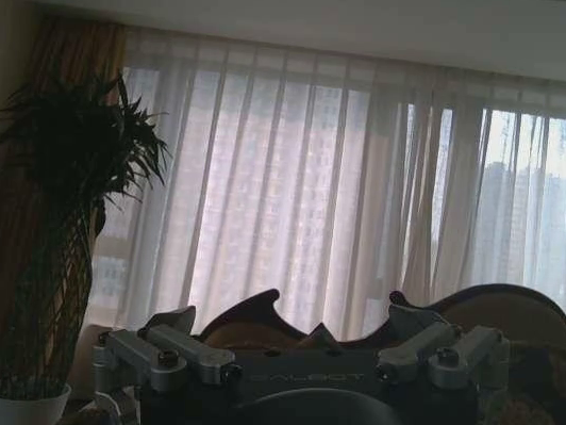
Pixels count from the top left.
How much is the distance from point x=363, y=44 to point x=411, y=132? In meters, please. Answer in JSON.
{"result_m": 0.61}

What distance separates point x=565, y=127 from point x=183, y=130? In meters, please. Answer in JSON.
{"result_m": 2.35}

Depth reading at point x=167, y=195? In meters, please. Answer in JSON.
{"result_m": 2.56}

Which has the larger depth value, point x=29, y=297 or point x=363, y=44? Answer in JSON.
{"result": "point x=363, y=44"}

